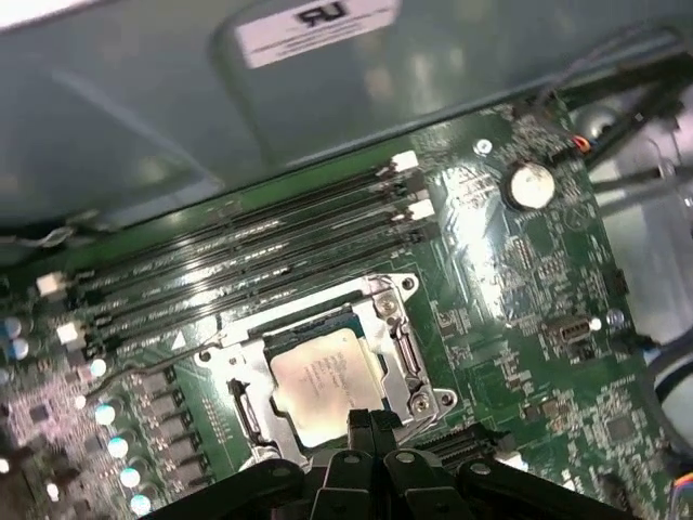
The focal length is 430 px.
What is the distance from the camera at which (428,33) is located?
0.318ft

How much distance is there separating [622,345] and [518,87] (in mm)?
128

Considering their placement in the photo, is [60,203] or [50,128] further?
[60,203]

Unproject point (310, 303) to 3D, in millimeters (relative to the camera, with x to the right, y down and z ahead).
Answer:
(-15, 17, 188)

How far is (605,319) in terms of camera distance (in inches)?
7.86

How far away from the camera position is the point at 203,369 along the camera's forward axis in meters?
0.187

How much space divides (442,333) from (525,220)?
2.51 inches

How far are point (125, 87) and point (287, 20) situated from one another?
32 mm

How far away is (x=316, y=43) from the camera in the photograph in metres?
0.084

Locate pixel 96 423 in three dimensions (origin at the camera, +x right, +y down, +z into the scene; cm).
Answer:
(-10.7, 6.9, 18.4)

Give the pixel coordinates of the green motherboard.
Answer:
(509,294)

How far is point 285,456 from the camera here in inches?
7.21

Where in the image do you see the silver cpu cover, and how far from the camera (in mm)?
(403, 359), 187 mm

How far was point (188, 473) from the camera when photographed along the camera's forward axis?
182 millimetres

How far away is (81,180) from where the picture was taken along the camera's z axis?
0.123m

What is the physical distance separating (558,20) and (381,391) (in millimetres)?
147

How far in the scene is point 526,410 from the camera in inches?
7.75

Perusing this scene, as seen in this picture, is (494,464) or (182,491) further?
(182,491)

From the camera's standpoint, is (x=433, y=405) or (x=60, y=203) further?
(x=433, y=405)
